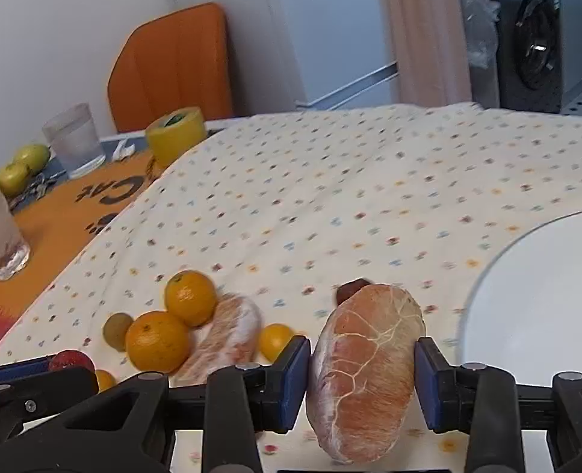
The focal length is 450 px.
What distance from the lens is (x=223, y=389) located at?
0.090m

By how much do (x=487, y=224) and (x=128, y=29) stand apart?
1287mm

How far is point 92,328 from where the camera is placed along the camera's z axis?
328 millimetres

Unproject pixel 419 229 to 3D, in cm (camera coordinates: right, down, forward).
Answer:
(9.4, -0.5, 32.2)

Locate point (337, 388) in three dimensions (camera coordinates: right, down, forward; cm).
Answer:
(1.2, 4.2, 11.8)

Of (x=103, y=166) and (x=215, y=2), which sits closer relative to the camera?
(x=103, y=166)

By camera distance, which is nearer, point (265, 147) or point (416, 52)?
point (265, 147)

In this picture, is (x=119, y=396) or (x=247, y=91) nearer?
(x=119, y=396)

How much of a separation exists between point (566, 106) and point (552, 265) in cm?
217.1

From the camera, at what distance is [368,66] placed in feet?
3.670

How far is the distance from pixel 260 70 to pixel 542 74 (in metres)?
1.290

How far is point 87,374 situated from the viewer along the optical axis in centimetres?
17.9

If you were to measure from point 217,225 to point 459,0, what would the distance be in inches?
43.15

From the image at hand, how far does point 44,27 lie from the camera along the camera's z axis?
41.82 inches

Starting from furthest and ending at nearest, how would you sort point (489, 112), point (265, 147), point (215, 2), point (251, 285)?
point (215, 2) → point (265, 147) → point (489, 112) → point (251, 285)

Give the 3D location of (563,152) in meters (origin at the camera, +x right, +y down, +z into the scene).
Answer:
(0.250, -0.080, 0.356)

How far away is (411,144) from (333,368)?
1.117ft

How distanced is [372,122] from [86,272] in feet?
1.160

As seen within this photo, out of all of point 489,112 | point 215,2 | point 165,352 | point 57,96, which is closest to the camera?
point 165,352

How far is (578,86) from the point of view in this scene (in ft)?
6.312

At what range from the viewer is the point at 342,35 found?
1.036 m

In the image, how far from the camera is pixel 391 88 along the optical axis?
3.886ft

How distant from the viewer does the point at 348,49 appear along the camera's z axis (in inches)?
41.69
